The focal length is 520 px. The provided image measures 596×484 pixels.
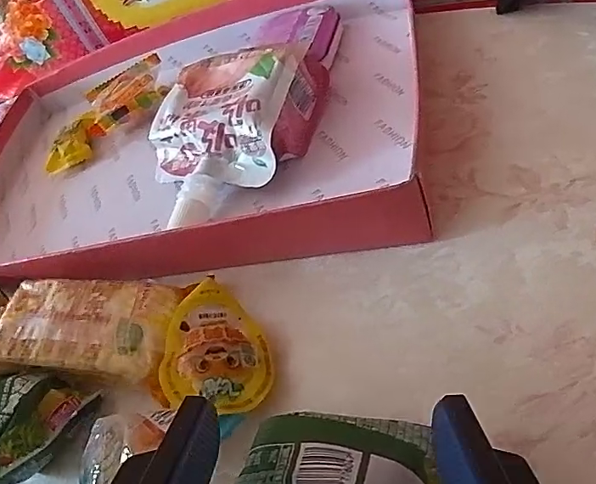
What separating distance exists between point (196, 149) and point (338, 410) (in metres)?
0.127

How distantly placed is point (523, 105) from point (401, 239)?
0.086 metres

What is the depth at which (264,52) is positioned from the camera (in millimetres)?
224

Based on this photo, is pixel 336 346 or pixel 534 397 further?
pixel 336 346

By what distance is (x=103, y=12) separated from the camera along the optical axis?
0.306 metres

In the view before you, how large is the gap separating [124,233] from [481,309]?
0.165m

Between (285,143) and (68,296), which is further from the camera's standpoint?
(285,143)

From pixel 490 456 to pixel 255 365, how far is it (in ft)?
0.296

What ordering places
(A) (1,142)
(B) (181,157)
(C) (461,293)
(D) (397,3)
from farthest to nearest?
(A) (1,142) → (D) (397,3) → (B) (181,157) → (C) (461,293)

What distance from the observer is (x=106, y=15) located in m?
0.308

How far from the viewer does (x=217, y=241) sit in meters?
0.183

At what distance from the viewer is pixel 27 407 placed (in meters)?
0.167

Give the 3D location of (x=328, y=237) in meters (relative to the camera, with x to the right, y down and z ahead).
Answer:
(0.010, -0.002, 0.177)

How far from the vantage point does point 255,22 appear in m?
0.290

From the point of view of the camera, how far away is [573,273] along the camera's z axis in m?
0.150

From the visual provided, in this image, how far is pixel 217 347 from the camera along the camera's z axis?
16.2cm

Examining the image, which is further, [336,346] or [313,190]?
[313,190]

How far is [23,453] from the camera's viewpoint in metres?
0.160

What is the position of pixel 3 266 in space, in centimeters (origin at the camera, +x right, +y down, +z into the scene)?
(-13.6, 0.9, 21.3)

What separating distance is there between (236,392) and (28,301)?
9.8 cm

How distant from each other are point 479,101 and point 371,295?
0.102 m

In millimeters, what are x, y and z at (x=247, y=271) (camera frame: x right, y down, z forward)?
(-19, 11, 198)

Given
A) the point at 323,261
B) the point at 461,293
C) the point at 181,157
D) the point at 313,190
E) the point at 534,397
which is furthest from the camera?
the point at 181,157
